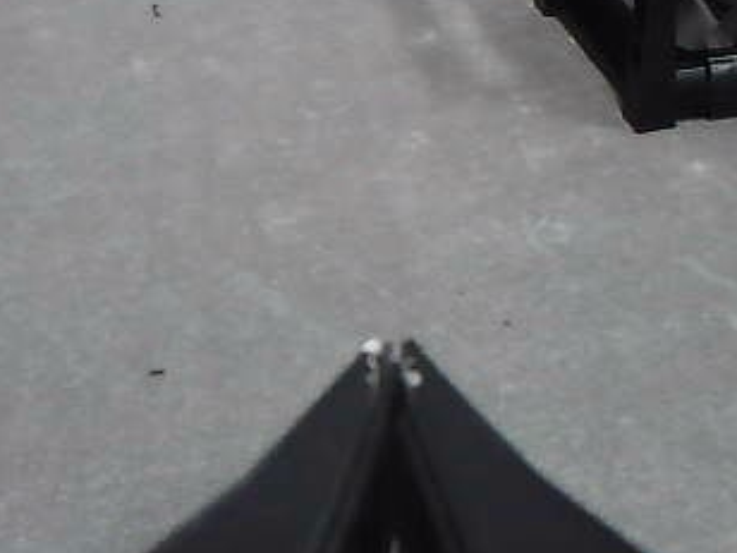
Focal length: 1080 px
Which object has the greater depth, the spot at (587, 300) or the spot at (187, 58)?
the spot at (187, 58)
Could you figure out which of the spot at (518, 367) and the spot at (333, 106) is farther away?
the spot at (333, 106)
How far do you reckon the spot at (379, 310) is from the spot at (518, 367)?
4.6 cm
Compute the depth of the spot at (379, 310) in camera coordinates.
32.8 cm
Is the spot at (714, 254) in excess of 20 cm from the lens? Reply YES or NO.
YES
